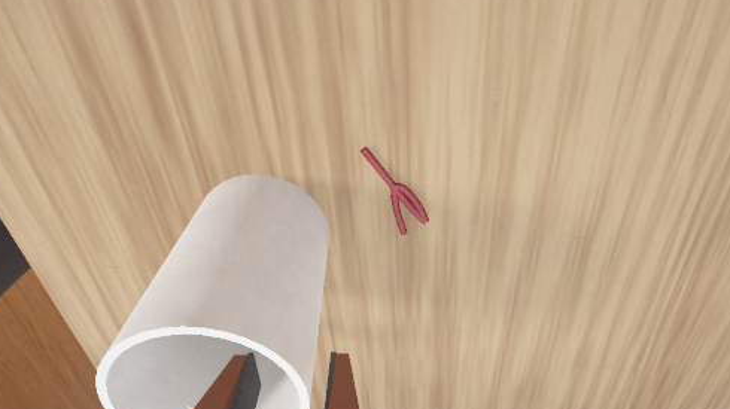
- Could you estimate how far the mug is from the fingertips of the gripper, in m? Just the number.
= 0.044
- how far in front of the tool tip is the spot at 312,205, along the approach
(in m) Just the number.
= 0.121
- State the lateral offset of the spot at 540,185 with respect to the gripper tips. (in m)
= right by 0.106
